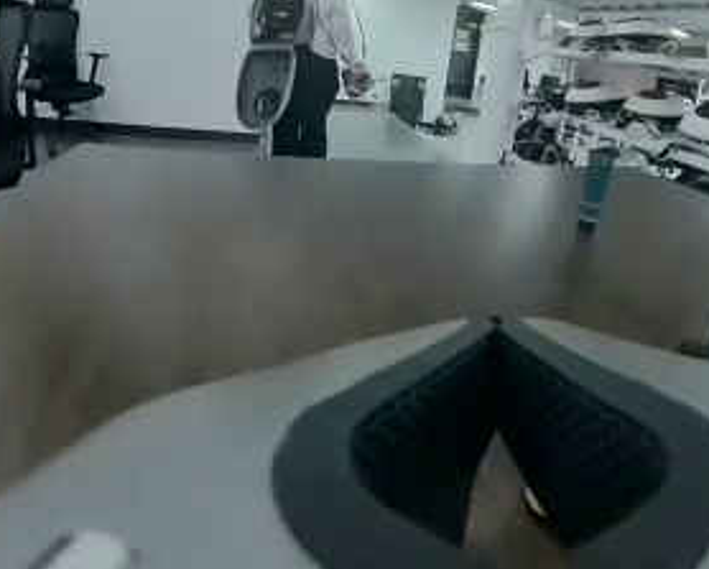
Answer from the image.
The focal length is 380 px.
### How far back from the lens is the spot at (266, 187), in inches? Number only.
20

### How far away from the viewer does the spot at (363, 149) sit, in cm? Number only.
358

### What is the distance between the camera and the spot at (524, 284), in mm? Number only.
337

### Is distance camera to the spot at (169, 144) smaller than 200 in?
yep

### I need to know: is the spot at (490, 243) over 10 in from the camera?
yep

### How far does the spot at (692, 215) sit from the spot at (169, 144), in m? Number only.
3.49

